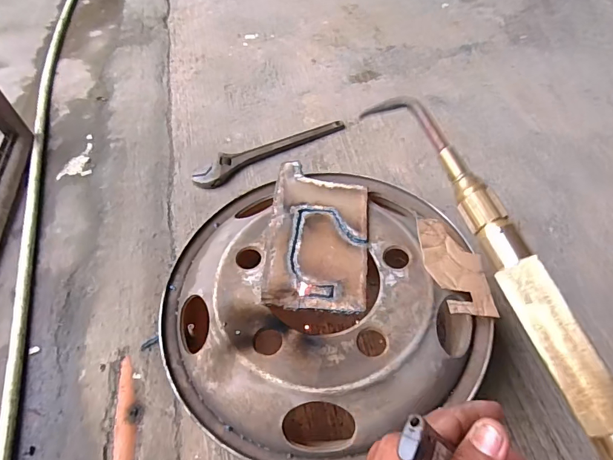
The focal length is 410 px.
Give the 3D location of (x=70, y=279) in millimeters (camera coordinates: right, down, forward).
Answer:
(-456, 96, 799)

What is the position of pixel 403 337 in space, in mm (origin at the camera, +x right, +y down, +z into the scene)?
(113, 126, 471)

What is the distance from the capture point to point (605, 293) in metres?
0.716

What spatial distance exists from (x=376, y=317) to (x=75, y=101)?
3.686ft

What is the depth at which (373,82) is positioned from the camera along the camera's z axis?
1.138 meters

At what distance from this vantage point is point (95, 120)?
112.1 cm

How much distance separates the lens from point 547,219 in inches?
32.19

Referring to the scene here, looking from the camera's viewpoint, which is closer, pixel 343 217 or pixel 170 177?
pixel 343 217

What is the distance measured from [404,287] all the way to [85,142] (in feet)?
3.067

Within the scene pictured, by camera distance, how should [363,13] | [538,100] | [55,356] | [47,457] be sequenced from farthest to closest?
1. [363,13]
2. [538,100]
3. [55,356]
4. [47,457]

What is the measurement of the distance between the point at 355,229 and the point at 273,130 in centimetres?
56.7

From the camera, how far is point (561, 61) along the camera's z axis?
3.803 ft

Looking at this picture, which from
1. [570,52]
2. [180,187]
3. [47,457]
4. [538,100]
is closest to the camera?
[47,457]

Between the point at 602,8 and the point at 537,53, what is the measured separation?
358 mm

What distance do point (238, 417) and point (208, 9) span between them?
57.26 inches

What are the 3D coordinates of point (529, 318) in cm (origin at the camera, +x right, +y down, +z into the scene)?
(13.7, 5.4, 24.6)

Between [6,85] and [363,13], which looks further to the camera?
[363,13]

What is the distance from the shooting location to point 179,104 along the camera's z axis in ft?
3.731

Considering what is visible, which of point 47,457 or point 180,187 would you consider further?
point 180,187

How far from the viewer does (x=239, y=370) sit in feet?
1.539

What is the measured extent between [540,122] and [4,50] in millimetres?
1666

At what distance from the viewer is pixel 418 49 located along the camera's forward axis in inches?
49.14

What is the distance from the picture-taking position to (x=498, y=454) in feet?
0.717
